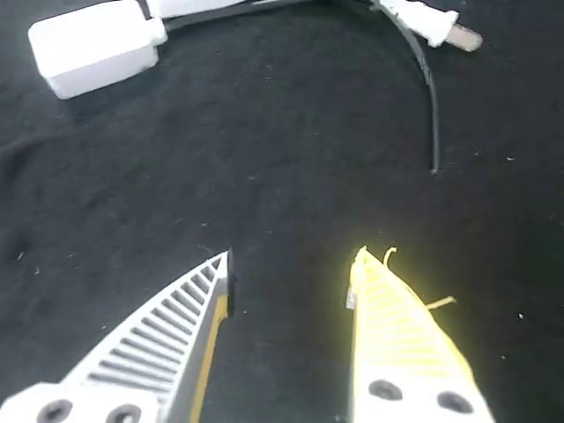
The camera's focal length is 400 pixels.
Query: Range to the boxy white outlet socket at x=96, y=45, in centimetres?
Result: 18 cm
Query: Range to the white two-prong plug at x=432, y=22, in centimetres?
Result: 18 cm
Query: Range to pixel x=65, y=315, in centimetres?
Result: 16 cm
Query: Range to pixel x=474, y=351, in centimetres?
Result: 16 cm
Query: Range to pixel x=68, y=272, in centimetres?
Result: 17 cm
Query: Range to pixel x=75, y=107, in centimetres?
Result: 19 cm
